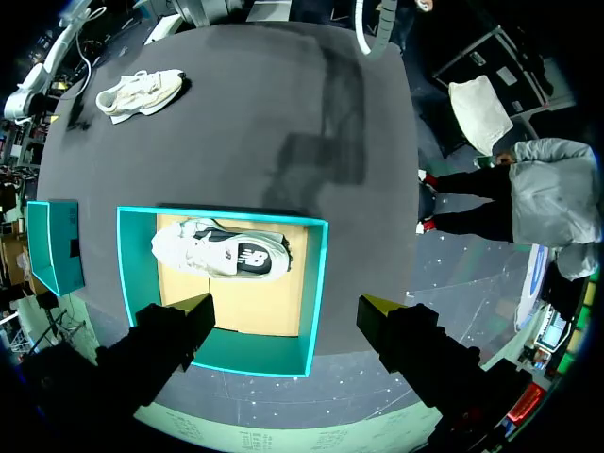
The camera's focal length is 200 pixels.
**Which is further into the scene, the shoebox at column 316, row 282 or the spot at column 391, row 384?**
spot at column 391, row 384

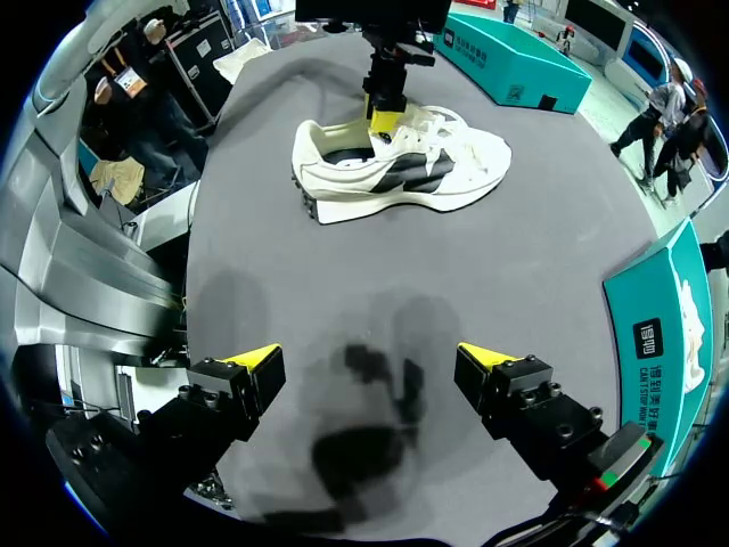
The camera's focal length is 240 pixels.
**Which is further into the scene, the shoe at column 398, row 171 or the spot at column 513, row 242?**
spot at column 513, row 242

